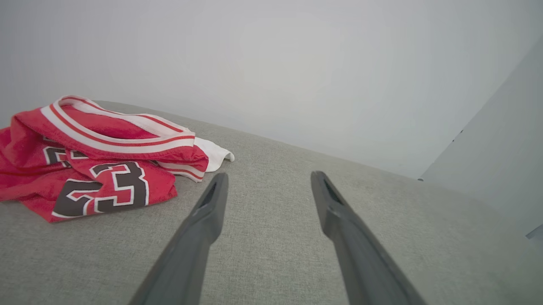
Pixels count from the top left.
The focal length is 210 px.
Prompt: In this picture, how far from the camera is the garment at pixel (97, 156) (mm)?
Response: 218 mm

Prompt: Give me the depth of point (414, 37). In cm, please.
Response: 49.5 cm

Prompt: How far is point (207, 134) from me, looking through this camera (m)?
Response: 0.393 m

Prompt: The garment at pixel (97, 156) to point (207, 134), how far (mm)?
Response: 190 mm

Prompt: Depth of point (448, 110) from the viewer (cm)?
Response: 60.4 cm

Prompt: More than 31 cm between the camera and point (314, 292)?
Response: nope

